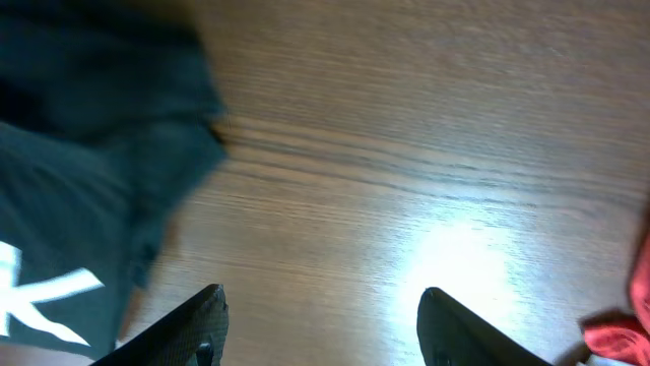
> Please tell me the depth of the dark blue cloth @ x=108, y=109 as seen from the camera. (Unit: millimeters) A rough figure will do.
194 mm or so.
